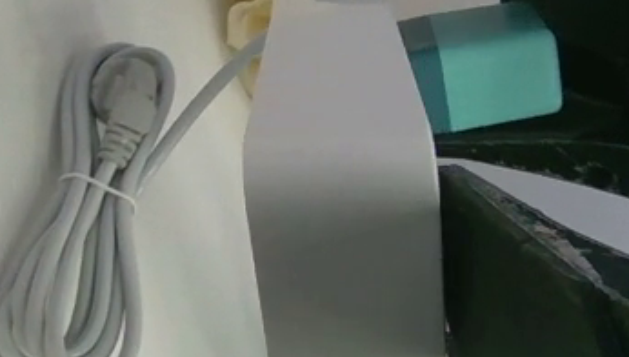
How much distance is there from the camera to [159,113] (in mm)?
371

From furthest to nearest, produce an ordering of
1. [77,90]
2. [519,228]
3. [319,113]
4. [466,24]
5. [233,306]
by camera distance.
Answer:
[233,306]
[77,90]
[466,24]
[319,113]
[519,228]

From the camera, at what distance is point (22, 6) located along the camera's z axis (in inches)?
13.66

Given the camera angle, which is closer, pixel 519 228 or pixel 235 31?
pixel 519 228

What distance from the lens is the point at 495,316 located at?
121mm

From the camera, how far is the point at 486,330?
0.126 m

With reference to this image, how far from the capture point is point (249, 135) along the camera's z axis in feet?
0.444

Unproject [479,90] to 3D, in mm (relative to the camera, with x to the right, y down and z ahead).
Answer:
(46, -26, 229)

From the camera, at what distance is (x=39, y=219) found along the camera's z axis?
0.334 metres

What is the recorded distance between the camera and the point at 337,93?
15.2 centimetres

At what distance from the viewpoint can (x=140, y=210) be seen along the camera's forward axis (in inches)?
16.12

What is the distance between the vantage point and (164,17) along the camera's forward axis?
46.8 centimetres

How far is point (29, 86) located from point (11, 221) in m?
0.063

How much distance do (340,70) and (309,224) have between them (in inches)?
1.76

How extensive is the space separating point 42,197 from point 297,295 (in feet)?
0.774

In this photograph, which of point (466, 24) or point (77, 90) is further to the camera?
point (77, 90)

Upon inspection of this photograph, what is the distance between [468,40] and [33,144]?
0.667 ft

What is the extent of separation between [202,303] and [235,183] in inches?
3.72

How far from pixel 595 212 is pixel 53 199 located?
0.548 m

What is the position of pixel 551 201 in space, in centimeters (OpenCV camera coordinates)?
(21.4, 1.8, 75.7)

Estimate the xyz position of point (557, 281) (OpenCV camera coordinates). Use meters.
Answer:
(0.028, 0.012, 0.100)

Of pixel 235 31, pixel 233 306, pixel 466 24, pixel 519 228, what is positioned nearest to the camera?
pixel 519 228

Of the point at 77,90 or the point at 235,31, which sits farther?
the point at 235,31
